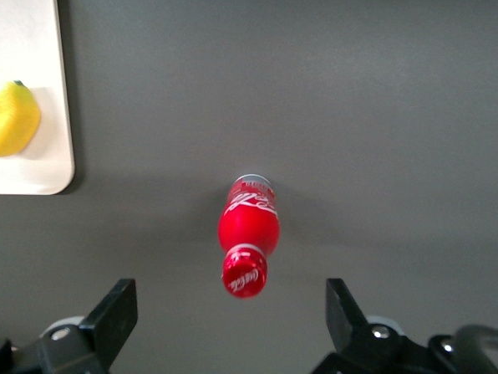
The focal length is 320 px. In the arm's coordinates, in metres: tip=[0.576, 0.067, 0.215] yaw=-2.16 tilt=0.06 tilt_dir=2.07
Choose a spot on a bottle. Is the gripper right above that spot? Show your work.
Bottle: at (247, 239)
Where the gripper would land: (237, 232)
Offset right in the image ≈ 0.007 m
Offset up in the image ≈ -0.004 m
Image right, in the arm's axes = (cos(yaw), sin(yaw)) = (cos(-2.16), sin(-2.16)) = (-0.556, -0.831)
Image up, in the arm's axes = (-sin(yaw), cos(yaw)) = (0.831, -0.556)
Move = offset right × image right + offset up × image up = 0.007 × (-0.556, -0.831) + (-0.004) × (0.831, -0.556) = (-0.007, -0.004) m
New position = tip + move = (0.576, 0.067) + (-0.007, -0.004) = (0.569, 0.063) m
Distance to move = √((-0.007)² + (-0.004)²) = 0.008 m
Lined up (within 0.02 m)? 0.008 < 0.02, so yes
